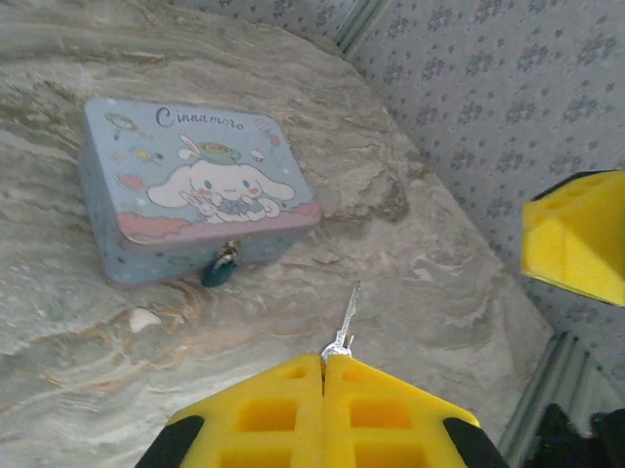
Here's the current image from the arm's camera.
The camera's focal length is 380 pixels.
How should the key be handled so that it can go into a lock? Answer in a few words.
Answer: Grip the bow, leaving the blade free.
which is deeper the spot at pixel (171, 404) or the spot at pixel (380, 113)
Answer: The spot at pixel (380, 113)
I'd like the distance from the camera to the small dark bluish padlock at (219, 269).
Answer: 12.6 inches
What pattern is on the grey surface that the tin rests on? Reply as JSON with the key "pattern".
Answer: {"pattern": "marble-like veins"}
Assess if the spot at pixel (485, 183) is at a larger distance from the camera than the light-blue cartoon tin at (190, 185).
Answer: Yes
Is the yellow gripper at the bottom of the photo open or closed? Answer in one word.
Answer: Closed
